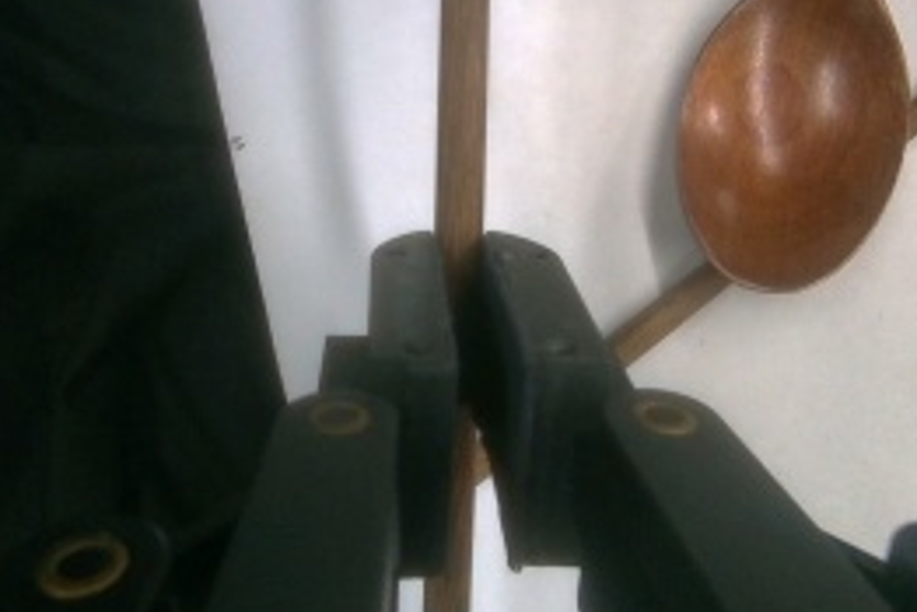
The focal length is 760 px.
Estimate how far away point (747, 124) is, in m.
0.145
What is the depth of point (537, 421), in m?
0.075
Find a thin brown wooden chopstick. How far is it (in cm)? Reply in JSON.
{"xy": [684, 302], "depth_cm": 16.0}
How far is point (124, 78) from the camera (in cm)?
21.0
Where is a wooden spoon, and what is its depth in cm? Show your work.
Pixel: (796, 99)
Opposite edges: (701, 55), (901, 55)
Apparent span = 901 - 701 = 200 px
Real span ≈ 3.6 cm
Distance from the camera = focal length × real span / apparent span = 760 × 3.6 / 200 = 13.7 cm
